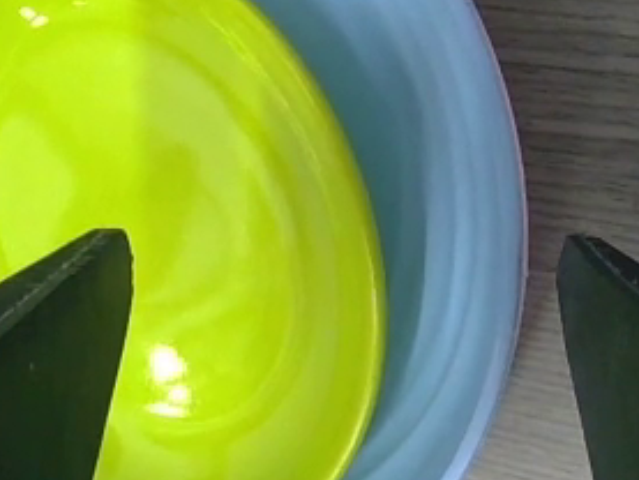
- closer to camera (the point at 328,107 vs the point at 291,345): the point at 328,107
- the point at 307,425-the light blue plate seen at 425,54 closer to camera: the light blue plate seen at 425,54
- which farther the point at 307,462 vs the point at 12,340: the point at 307,462
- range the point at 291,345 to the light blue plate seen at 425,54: 0.069m
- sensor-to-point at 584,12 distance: 0.175m
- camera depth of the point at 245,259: 0.200m
